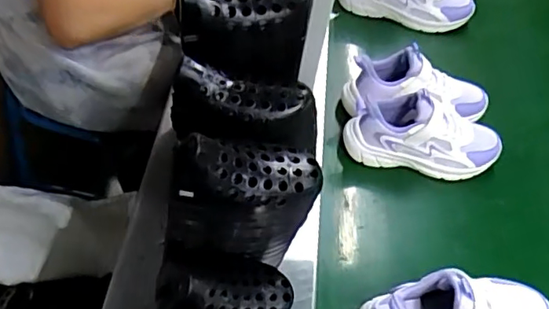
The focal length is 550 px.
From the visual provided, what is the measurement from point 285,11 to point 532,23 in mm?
698

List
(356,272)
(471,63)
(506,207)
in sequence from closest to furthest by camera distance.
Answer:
(356,272)
(506,207)
(471,63)

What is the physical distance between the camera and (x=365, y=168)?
0.817 m

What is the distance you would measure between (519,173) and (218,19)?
53.9 cm

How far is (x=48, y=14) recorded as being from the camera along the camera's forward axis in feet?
2.503

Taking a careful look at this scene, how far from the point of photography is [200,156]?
0.473 meters

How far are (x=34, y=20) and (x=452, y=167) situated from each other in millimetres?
697

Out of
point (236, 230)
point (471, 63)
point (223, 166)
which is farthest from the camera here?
point (471, 63)

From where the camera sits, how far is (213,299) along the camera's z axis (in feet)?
1.709

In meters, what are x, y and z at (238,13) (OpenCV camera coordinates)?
(-0.038, -0.148, 0.568)

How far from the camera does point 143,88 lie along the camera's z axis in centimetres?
103.9

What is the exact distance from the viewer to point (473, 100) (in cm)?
85.9

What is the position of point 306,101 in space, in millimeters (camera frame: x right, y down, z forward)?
(34, -56, 567)

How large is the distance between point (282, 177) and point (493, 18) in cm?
72.9

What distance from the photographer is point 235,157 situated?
488mm

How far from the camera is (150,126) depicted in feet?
3.708

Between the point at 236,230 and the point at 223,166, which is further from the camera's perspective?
the point at 236,230

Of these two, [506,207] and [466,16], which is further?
[466,16]

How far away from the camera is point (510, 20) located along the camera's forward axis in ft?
3.415

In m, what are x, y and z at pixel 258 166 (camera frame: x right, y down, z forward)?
(-0.014, 0.010, 0.502)

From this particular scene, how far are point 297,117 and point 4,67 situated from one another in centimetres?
69.7

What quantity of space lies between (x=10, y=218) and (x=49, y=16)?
51.3 cm

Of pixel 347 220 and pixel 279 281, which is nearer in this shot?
pixel 279 281
